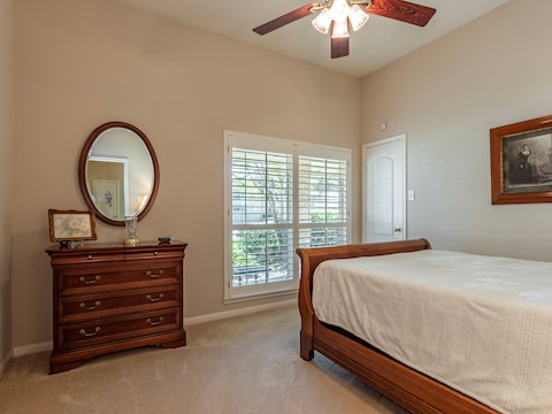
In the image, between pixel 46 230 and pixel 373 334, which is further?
pixel 46 230

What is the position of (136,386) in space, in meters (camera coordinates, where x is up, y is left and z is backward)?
(-1.17, 0.90, -2.12)

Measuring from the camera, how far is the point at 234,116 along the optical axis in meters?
3.64

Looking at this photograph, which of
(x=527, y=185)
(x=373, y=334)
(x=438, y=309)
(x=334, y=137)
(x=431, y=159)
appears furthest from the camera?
(x=334, y=137)

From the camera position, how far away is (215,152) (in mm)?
3511

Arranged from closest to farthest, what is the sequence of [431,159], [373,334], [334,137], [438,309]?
1. [438,309]
2. [373,334]
3. [431,159]
4. [334,137]

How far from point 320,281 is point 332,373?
64cm

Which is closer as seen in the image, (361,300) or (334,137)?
(361,300)

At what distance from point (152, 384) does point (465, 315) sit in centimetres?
194

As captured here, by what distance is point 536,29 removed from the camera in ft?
9.06

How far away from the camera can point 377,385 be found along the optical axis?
1.81 m

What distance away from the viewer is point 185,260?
333 centimetres

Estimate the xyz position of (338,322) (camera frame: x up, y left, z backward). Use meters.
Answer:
(-0.77, -0.42, -2.14)

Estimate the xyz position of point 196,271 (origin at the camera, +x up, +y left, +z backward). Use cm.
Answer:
(-67, 82, -338)

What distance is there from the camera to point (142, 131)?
3159 mm

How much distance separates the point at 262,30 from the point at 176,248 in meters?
1.87

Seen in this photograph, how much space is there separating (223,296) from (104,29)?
2.78m

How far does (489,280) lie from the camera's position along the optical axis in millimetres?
1703

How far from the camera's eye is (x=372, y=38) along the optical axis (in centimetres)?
359

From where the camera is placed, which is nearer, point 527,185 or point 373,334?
point 373,334

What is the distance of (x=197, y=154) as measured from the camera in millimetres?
3421

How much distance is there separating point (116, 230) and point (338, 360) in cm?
222

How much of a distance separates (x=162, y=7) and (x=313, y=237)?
2.91 meters
